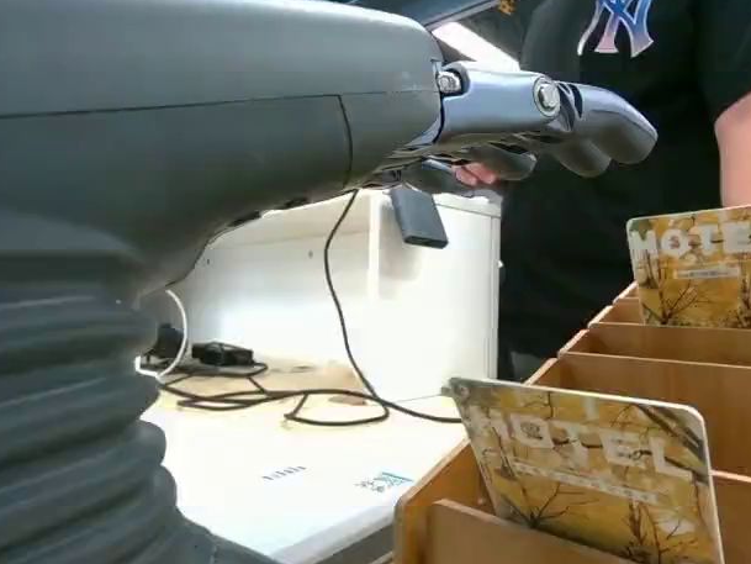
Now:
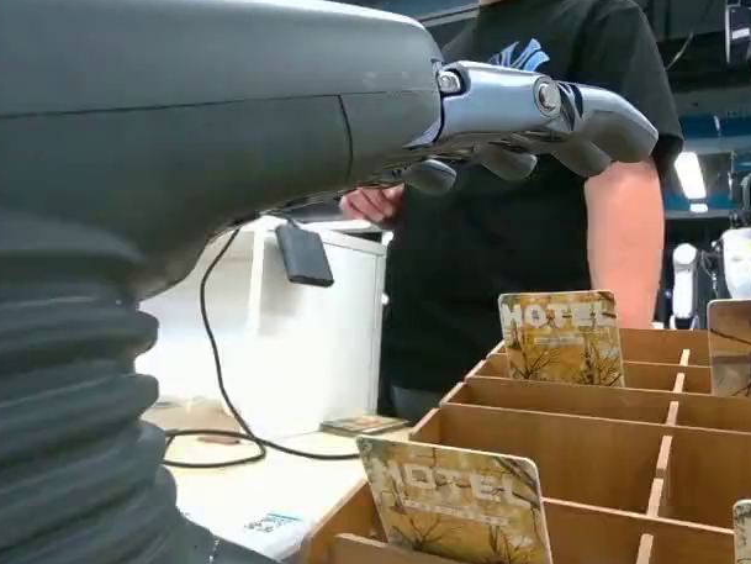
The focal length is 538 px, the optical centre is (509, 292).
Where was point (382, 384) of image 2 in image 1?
[501, 348]
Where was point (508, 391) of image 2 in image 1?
[643, 339]
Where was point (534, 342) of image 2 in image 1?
[674, 277]
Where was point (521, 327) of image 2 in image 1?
[656, 259]
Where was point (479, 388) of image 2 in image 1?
[605, 335]
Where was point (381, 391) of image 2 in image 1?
[500, 356]
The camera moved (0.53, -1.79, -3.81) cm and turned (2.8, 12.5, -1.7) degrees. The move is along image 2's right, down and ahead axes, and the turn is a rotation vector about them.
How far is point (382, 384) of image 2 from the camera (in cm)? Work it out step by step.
Same point in image 1: (501, 348)
Lens distortion: small
Without the rotation = (501, 348) rotated by (-2.8, -12.5, 1.7) degrees = (379, 375)
Shift in y = 375 - 384 = -9 px, too small to triangulate
Estimated depth: about 72.0 cm
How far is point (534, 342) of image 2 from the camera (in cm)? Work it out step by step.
Same point in image 1: (674, 277)
Lens distortion: small
Without the rotation = (674, 277) rotated by (-2.8, -12.5, 1.7) degrees = (552, 306)
Shift in y = 306 - 342 = -36 px
Pixels from centre = 306 - 292 = 14 px
Depth = (focal length * move down - pixels from centre * move ahead) / shift = (538 * (-1.79) - 14 * (-3.81)) / (-36) = (-963.02 - (-53.34)) / (-36) = -909.68 / (-36) = 25.3 cm
